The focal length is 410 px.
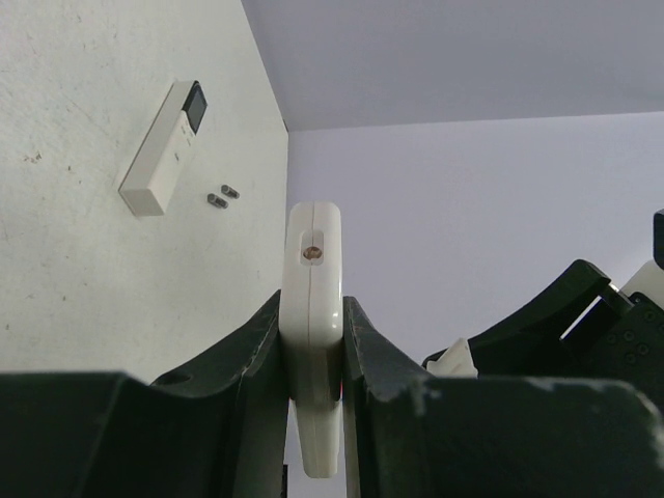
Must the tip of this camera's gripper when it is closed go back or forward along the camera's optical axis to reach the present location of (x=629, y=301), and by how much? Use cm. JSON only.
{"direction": "forward", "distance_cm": 7.9}

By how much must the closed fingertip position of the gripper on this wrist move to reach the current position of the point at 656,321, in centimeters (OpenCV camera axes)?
(17.5, 1.8, 6.1)

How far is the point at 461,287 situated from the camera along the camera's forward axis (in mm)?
830

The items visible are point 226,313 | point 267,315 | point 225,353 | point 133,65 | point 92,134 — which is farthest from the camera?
point 226,313

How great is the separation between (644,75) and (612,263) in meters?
0.37

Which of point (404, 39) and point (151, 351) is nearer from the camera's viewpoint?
point (151, 351)

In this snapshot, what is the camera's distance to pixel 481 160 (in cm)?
90.4

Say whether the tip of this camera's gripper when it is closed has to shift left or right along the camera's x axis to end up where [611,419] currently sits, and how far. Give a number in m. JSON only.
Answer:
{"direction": "right", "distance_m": 0.028}

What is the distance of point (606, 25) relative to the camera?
2.240 ft

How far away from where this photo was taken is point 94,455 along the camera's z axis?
0.098ft

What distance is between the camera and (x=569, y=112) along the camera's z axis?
0.88m

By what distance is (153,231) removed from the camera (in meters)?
0.34

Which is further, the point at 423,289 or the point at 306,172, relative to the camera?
the point at 306,172

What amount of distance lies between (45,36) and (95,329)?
180mm

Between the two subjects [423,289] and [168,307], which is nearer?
[168,307]

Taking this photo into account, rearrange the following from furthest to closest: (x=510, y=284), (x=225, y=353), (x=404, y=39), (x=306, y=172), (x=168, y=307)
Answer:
(x=306, y=172)
(x=510, y=284)
(x=404, y=39)
(x=168, y=307)
(x=225, y=353)

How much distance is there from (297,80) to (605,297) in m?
0.73

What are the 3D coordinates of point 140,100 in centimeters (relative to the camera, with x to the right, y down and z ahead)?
(-15.5, -12.5, 33.0)

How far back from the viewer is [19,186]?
0.698 feet

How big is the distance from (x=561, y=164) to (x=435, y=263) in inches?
13.97

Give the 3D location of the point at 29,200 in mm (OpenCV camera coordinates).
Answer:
(-163, -29, 219)

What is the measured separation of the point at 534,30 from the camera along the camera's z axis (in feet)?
2.28

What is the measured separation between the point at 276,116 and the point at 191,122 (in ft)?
1.60

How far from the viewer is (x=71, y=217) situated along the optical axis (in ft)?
0.82

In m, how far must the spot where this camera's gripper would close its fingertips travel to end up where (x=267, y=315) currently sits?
0.04

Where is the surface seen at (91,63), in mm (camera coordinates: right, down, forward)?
(-161, -128, 273)

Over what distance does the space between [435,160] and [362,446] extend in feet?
3.11
